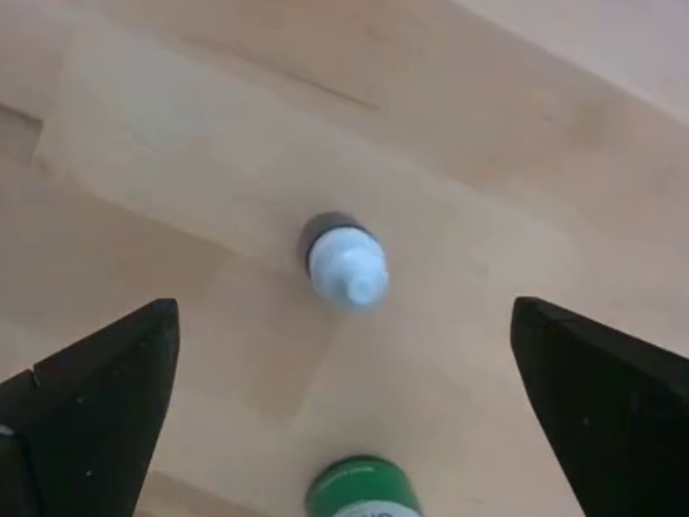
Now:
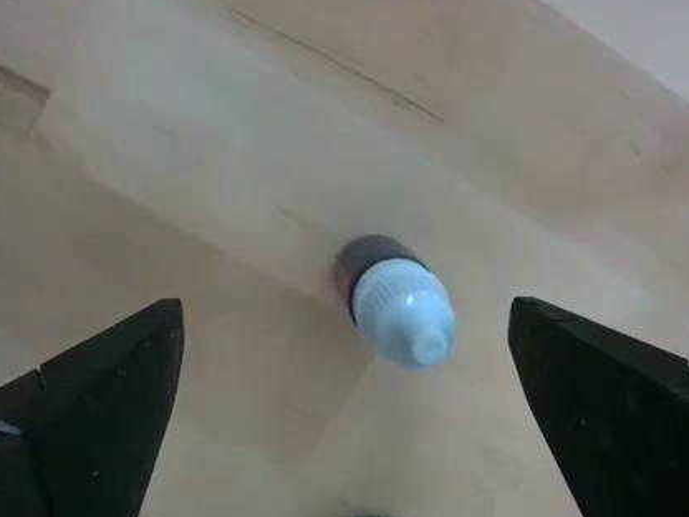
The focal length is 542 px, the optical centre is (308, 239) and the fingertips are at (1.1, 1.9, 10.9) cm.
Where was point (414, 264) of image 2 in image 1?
[358, 231]
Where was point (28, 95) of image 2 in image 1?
[26, 126]
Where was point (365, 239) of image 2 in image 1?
[322, 215]
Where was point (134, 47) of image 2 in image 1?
[110, 76]
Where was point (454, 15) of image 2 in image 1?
[379, 22]
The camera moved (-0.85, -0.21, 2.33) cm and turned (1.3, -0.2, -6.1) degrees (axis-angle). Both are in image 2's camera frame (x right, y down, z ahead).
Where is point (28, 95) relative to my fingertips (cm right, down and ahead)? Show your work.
Same point in image 1: (26, 126)
Lens distortion: small, but there's too little parallax to triangulate reliably
Depth ≈ 12.0 cm
Right of the camera = (x - centre x) · depth / focal length = (28 - 308) · 12.0 / 542 = -6.2 cm
Down from the camera = (y - centre y) · depth / focal length = (95 - 239) · 12.0 / 542 = -3.2 cm
Offset = (right, down, depth) - fingertips = (-6.2, -3.2, 12.0) - (1.1, 1.9, 10.9) = (-7.3, -5.1, 1.1) cm
Would the fingertips close on that exact spot? no
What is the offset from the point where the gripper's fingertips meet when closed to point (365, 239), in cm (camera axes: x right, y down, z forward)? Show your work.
Same point in image 1: (322, 215)
Lens distortion: small
Corrected for the turn = (322, 215) rotated by (-1.3, 0.2, 6.1) degrees = (326, 229)
Disparity in x = 326 - 365 = -39 px
Pixels from centre = 326 - 308 = 18 px
Depth = (focal length · move right - pixels from centre · move ahead) / disparity = (542 · (-0.85) - 18 · 2.33) / (-39) = (-460.7 - 41.94) / (-39) = -502.64 / (-39) = 12.9 cm
Right of the camera = (x - centre x) · depth / focal length = (365 - 308) · 12.9 / 542 = 1.4 cm
Down from the camera = (y - centre y) · depth / focal length = (239 - 239) · 12.9 / 542 = 0.0 cm
Offset = (right, down, depth) - fingertips = (1.4, 0.0, 12.9) - (1.1, 1.9, 10.9) = (0.3, -1.9, 2.0) cm
Would the fingertips close on that exact spot? no
